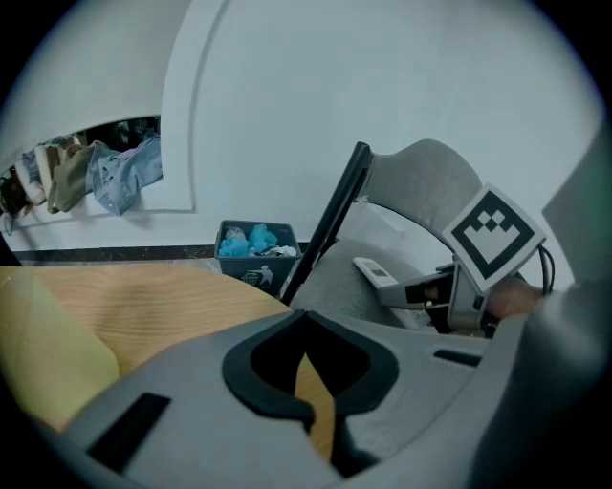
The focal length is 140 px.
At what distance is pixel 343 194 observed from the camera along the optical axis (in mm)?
201

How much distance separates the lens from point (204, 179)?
0.413 metres

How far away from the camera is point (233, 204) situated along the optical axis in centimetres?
51.9

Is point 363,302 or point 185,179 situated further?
point 185,179

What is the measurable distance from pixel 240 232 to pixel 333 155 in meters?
0.467

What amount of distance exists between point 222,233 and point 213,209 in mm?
143

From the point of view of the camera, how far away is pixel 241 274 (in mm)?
435

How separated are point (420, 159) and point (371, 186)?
0.650 ft

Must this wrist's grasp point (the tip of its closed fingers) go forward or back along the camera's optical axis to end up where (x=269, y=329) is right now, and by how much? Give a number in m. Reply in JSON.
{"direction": "back", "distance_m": 0.034}

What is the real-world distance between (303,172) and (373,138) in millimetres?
362

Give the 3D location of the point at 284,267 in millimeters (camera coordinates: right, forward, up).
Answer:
(-77, 488, -87)

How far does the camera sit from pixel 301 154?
490mm

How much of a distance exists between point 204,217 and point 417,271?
75.5 centimetres

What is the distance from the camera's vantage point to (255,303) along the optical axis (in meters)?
0.145

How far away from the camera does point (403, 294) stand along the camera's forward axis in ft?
0.470

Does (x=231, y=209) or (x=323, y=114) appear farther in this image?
(x=231, y=209)

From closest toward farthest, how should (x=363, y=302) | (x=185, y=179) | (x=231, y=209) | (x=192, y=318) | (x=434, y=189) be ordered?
(x=192, y=318) → (x=363, y=302) → (x=434, y=189) → (x=185, y=179) → (x=231, y=209)

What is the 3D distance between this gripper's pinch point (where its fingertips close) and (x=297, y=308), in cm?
7.5

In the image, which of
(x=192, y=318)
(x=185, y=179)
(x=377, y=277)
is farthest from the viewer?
(x=185, y=179)

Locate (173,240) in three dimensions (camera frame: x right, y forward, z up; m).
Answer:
(-0.570, 0.493, 0.010)

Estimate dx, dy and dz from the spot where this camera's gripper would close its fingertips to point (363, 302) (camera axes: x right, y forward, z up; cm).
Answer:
(7.6, 8.8, -3.5)

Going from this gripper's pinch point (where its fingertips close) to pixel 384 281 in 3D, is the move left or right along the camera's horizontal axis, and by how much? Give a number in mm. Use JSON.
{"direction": "right", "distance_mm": 123}

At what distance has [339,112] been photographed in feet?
1.377

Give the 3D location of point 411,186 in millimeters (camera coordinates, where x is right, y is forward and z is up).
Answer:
(303, 351, 162)

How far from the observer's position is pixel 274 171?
498 millimetres

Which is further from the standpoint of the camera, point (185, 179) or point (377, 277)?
point (185, 179)

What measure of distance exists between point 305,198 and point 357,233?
1.466 ft
